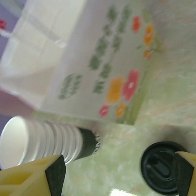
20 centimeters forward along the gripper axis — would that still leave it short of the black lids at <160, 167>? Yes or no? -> No
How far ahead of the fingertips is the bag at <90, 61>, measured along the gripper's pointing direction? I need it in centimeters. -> 12.9 centimeters
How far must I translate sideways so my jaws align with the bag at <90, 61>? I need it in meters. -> Left by 0.033 meters
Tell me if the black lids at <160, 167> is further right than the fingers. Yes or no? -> Yes
